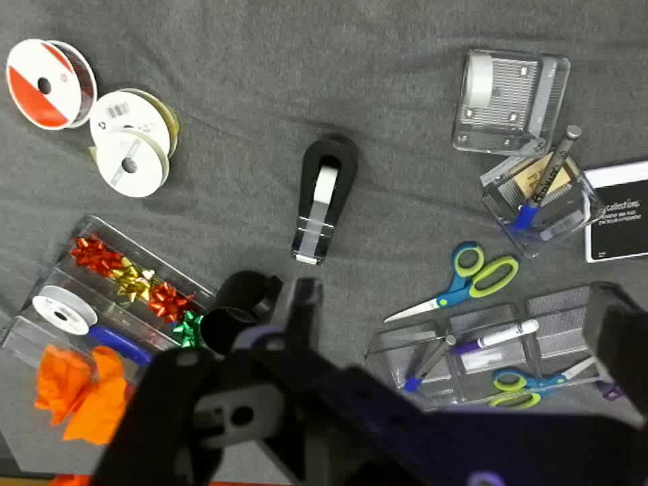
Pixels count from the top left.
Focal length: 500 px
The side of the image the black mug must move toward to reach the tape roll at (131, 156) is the left.
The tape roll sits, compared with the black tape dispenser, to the left in the photo.
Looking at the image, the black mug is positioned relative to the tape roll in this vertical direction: down.
